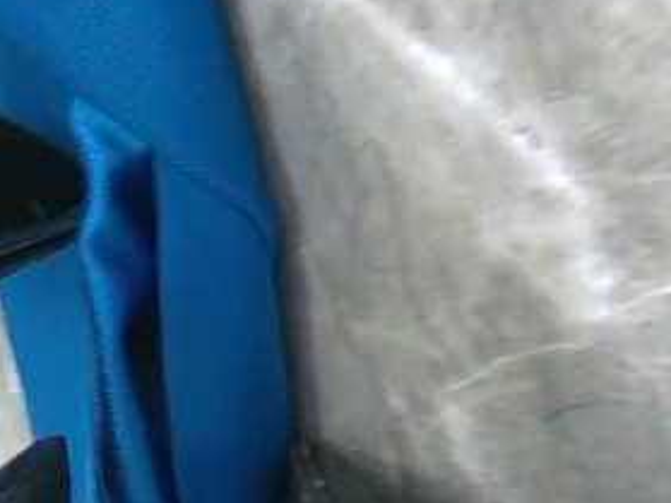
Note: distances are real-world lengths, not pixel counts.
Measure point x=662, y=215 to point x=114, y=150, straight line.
about 77 mm

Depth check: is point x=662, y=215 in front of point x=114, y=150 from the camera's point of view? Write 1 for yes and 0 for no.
1

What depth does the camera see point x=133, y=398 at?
about 141 mm

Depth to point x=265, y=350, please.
about 141 mm

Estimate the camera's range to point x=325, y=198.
about 136 mm

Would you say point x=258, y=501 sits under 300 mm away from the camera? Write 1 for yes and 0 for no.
1

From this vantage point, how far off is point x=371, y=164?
about 128 mm

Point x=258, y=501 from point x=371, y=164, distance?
about 53 mm

